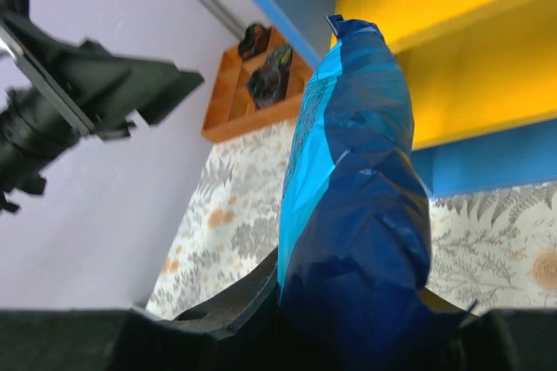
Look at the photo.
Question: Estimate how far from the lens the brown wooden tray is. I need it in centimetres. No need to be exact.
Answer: About 82 cm

